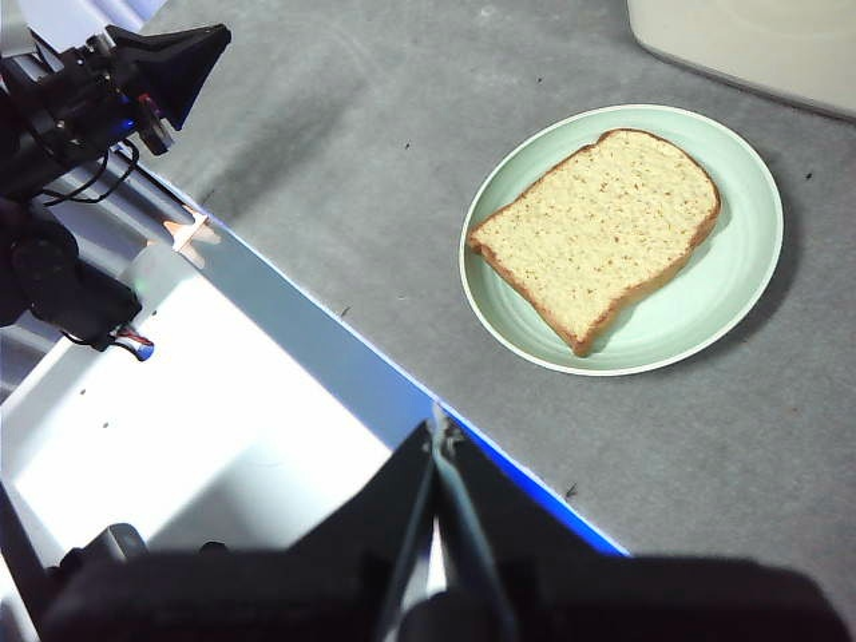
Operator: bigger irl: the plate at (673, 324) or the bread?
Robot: the plate
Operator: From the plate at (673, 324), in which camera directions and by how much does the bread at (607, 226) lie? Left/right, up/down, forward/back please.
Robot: left 33 mm, up 62 mm, forward 22 mm
